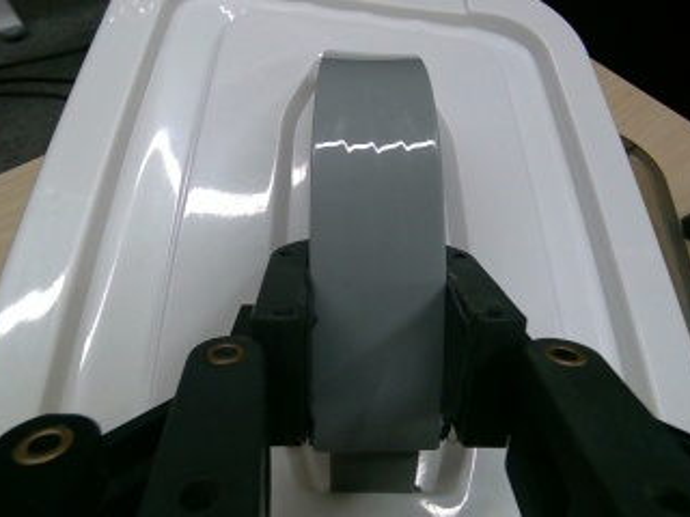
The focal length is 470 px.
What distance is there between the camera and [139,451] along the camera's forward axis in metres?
0.063

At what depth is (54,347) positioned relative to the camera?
90mm

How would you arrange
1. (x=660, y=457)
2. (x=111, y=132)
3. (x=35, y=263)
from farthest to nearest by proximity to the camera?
(x=111, y=132) → (x=35, y=263) → (x=660, y=457)

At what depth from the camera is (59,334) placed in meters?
0.091

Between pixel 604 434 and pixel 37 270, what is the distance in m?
0.103

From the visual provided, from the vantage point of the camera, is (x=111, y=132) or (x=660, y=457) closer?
(x=660, y=457)

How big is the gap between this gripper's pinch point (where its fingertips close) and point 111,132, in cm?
7.6

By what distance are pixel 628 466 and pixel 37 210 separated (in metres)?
0.112

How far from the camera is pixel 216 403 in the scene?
58 millimetres

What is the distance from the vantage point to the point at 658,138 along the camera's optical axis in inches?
18.21

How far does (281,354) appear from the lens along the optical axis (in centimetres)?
7.4

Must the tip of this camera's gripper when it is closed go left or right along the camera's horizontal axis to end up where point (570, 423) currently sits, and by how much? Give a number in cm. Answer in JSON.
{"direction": "right", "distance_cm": 2.1}

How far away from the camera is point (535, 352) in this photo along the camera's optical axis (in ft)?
0.232

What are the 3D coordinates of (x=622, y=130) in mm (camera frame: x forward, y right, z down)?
(464, 270, -125)

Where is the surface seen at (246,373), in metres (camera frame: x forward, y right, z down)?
(0.064, -0.014, 0.016)

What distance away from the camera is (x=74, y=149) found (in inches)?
4.30

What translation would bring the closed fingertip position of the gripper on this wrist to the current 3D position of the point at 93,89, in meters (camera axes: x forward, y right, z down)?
(0.009, -0.073, -0.053)

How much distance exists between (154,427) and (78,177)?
6.7 centimetres

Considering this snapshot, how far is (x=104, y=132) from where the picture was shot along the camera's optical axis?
11.6cm

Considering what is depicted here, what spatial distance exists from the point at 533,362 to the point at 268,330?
0.040 meters

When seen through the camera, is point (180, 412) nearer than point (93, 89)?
Yes

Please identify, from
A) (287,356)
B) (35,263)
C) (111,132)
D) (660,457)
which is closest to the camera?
(660,457)

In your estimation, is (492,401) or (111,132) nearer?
(492,401)

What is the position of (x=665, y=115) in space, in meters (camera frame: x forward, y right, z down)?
(0.483, 0.325, -0.146)

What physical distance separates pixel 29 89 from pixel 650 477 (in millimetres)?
1580

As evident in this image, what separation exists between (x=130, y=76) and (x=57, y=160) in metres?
0.039
